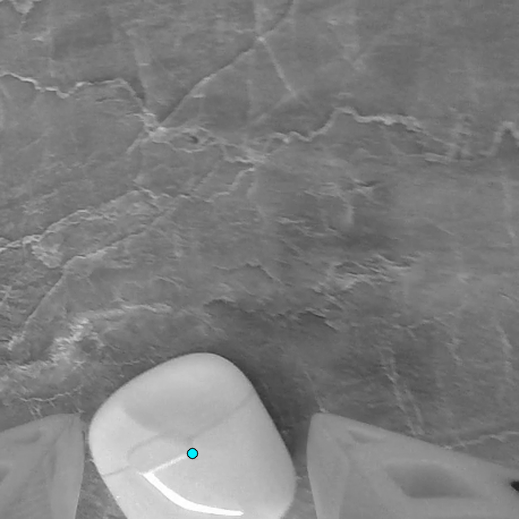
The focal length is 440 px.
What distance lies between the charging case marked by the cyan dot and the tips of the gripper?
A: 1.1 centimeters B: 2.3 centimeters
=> A
